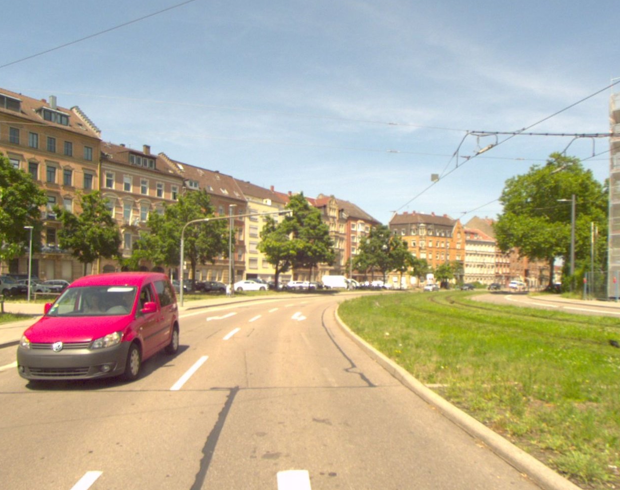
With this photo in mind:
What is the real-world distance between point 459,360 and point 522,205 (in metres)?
58.1

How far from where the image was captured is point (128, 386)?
6.75 metres

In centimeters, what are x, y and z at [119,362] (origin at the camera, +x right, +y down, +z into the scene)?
(-294, 179, 660)

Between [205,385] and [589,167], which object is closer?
[205,385]

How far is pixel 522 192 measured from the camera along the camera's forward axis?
6016 centimetres

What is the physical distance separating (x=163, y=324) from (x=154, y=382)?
1542 millimetres

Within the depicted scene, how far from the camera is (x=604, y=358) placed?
928cm

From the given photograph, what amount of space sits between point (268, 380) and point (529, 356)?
5051 millimetres

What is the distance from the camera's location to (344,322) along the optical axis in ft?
53.7

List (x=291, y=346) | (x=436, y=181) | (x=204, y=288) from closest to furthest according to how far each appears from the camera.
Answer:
(x=291, y=346) → (x=436, y=181) → (x=204, y=288)

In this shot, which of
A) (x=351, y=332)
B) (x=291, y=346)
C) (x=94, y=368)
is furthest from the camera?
(x=351, y=332)

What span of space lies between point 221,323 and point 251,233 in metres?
59.8

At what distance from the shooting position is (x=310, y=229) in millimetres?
57440

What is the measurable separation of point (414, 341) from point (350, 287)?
59.2 meters

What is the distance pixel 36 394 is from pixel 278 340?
23.5 feet

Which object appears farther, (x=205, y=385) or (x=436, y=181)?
(x=436, y=181)

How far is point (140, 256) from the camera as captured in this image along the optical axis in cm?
5710

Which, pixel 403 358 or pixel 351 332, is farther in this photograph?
pixel 351 332

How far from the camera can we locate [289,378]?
7.86 m

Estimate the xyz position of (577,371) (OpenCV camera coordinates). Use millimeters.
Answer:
(4175, 2032, 7492)

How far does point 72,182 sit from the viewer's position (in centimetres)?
5123

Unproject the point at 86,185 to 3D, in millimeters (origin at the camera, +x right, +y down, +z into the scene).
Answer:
(-28113, -7359, 55369)

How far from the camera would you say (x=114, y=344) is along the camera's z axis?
6.74m
